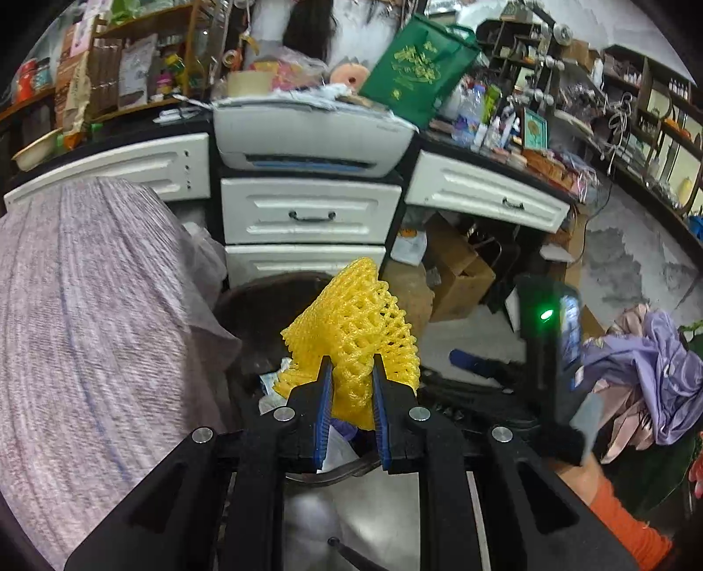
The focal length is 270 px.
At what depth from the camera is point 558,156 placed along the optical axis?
0.869 m

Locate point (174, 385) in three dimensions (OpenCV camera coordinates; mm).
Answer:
(-90, 46, 109)

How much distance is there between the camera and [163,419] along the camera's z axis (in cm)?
9.5

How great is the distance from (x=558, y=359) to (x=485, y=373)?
0.121 metres

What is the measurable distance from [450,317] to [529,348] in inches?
43.96

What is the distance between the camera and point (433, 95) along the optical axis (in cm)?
50.6

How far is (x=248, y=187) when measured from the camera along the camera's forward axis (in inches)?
20.85

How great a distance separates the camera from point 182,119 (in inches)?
15.71

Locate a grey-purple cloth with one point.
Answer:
[79,316]

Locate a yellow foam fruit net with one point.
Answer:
(356,325)

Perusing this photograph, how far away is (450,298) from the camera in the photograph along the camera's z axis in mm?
1068

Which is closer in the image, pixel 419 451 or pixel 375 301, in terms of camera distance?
pixel 419 451

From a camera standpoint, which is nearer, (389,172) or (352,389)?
(352,389)

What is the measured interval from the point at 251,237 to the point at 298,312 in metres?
0.278

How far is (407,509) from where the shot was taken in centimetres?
61.0

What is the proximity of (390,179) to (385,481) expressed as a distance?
2.793 feet

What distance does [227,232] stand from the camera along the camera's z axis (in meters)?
0.599

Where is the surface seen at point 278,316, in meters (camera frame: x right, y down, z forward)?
(-0.129, 0.038, 0.460)

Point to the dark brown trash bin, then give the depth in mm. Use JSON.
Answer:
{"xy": [264, 290], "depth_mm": 409}

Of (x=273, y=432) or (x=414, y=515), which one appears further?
(x=414, y=515)
